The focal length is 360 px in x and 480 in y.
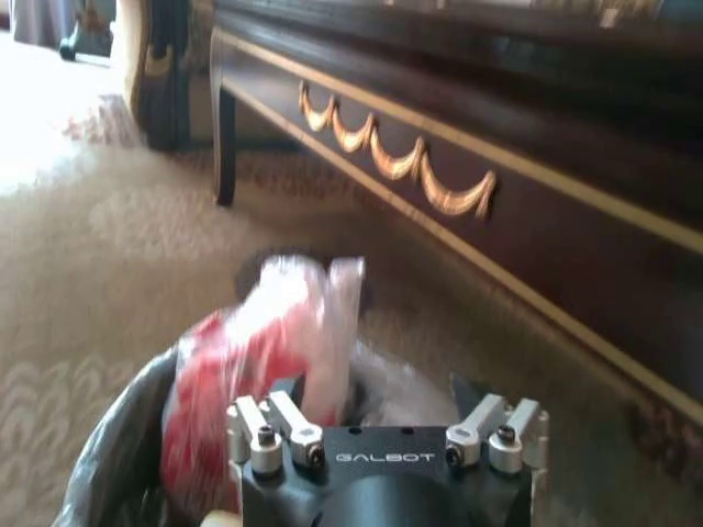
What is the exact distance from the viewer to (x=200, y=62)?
142.3 centimetres

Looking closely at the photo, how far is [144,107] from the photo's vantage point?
4.671ft

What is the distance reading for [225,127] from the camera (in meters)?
1.140

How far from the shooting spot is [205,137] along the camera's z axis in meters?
1.586
